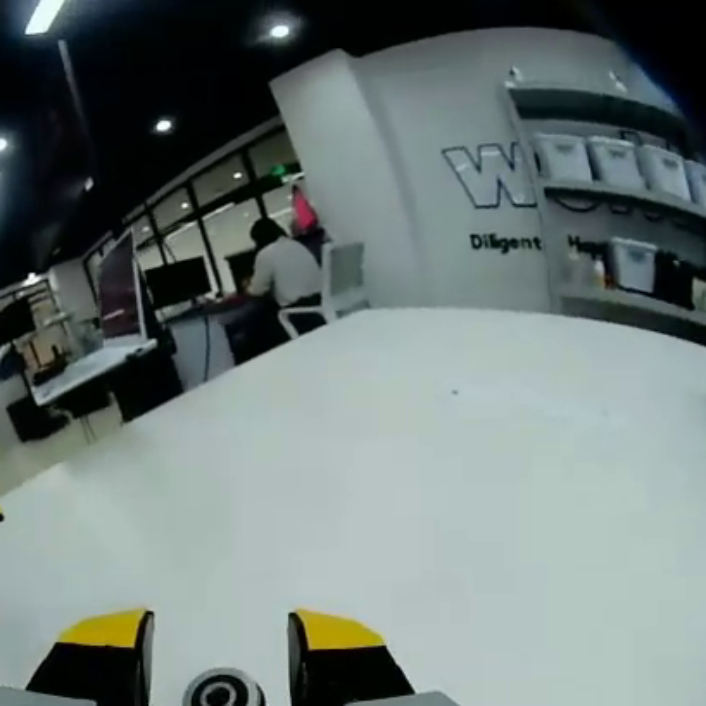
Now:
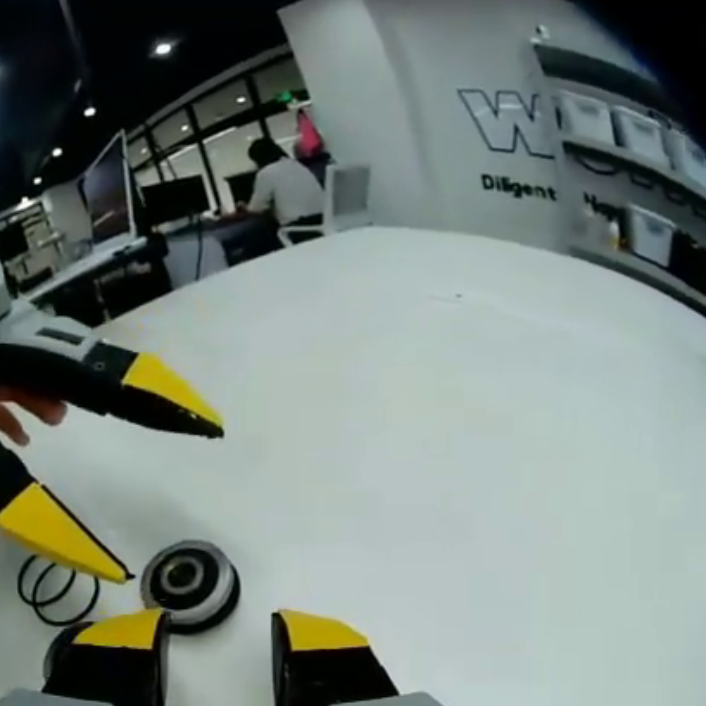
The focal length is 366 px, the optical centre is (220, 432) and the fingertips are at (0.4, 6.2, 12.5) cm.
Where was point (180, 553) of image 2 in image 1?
[215, 679]
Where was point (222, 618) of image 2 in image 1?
out of view
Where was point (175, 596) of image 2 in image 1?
out of view
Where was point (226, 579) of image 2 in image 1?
[255, 698]
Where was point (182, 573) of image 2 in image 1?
[218, 696]
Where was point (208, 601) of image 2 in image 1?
out of view
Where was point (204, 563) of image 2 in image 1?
[236, 687]
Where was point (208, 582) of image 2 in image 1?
[239, 703]
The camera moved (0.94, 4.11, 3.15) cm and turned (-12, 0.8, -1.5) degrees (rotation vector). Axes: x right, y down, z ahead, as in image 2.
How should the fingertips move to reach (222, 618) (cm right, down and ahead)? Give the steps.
In image 1: out of view, so can't triangulate
Estimated depth: about 14.0 cm
Right of the camera: about 0.1 cm
Down from the camera: about 7.8 cm
Offset = (right, down, depth) - fingertips = (0.1, 7.8, 14.0) - (0.4, 6.2, 12.5) = (-0.3, 1.6, 1.5) cm
Between the fingers? maybe
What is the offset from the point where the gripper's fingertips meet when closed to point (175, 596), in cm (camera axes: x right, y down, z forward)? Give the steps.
In image 1: out of view, so can't triangulate
Estimated depth: about 14.0 cm
Right of the camera: about -1.9 cm
Down from the camera: about 6.8 cm
Offset = (right, down, depth) - fingertips = (-1.9, 6.8, 14.0) - (0.4, 6.2, 12.5) = (-2.3, 0.6, 1.5) cm
Between the fingers? maybe
